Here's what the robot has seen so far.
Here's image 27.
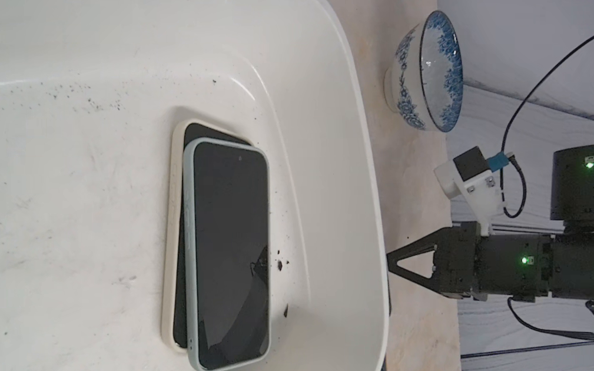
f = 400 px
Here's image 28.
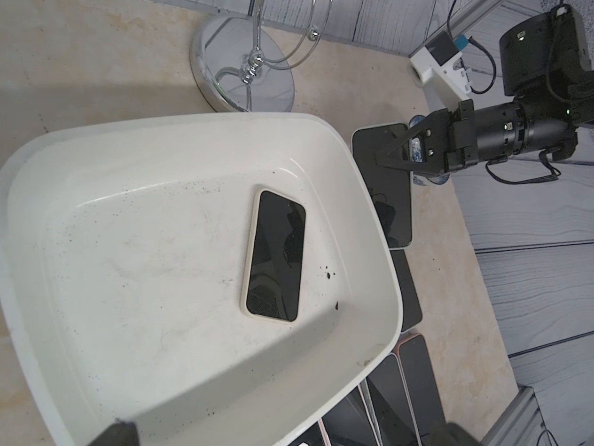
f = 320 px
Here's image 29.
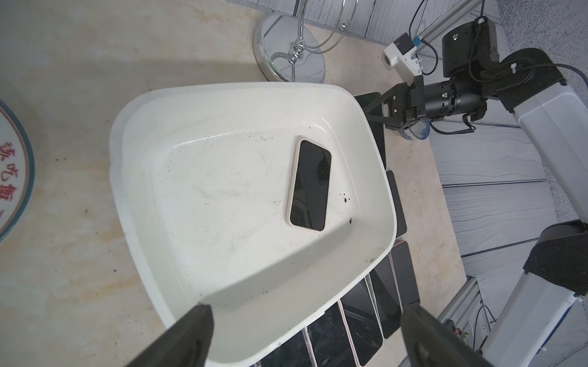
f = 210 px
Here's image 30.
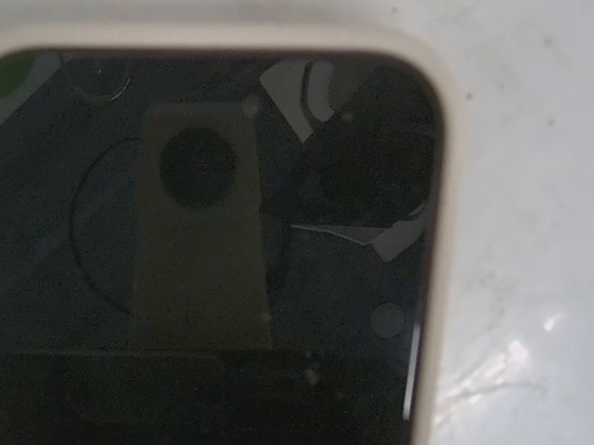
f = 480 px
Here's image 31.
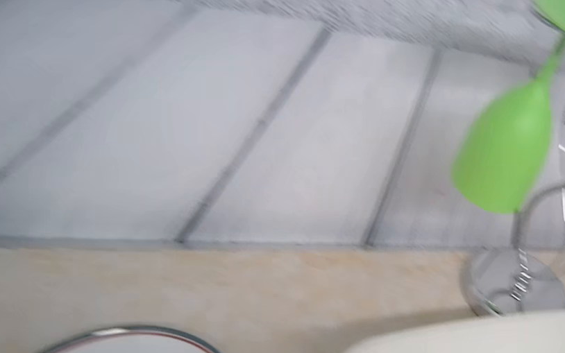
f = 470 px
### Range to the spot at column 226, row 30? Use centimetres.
The depth is 47.8 centimeters.

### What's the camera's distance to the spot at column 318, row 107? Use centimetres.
Close to 52.4 centimeters.

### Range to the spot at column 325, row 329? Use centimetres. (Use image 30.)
Around 7.8 centimeters.

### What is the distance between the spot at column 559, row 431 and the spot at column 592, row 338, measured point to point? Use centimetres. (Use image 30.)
approx 1.6 centimeters

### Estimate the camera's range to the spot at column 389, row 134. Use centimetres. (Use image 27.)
I'd estimate 54.0 centimeters.

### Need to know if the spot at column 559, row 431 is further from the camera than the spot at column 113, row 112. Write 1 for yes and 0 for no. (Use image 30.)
1

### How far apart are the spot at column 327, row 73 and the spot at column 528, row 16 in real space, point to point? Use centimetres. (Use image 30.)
Just about 3.1 centimeters.

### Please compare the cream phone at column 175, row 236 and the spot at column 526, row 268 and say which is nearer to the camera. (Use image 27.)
The cream phone at column 175, row 236 is nearer.

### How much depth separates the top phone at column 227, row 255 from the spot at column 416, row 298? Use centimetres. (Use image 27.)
Estimated 31.5 centimeters.

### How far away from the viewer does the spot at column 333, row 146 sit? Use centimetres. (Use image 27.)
It's roughly 32.8 centimeters from the lens.

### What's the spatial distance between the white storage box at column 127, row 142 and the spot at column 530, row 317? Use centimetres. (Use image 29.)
Close to 56.9 centimeters.

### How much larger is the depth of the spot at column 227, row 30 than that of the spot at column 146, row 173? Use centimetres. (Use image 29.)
It's 9.8 centimeters deeper.

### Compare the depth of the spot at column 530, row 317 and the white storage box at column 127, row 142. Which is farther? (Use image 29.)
The spot at column 530, row 317.

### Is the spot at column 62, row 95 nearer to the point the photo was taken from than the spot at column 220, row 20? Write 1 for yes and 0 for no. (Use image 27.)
1

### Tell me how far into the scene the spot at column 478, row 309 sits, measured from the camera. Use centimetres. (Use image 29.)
The spot at column 478, row 309 sits about 62.3 centimeters away.

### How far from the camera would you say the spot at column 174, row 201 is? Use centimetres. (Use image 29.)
Close to 25.1 centimeters.

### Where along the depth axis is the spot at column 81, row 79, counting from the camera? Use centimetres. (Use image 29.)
Somewhere near 22.6 centimeters.

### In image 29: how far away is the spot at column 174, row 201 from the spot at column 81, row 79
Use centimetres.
Straight line: 15.6 centimeters.

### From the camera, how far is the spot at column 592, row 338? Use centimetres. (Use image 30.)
Roughly 9.5 centimeters.

